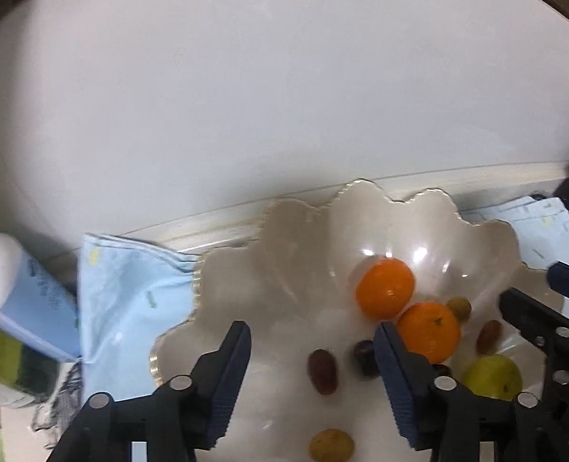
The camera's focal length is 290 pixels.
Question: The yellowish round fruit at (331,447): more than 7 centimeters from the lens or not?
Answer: yes

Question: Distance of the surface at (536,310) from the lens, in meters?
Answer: approx. 0.094 meters

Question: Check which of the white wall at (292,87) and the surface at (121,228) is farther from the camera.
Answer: the surface at (121,228)

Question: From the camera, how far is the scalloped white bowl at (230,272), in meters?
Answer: approx. 0.182 meters

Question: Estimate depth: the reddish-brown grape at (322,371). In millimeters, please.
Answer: approx. 174 millimeters

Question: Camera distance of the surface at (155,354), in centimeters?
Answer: approx. 13.5 centimeters

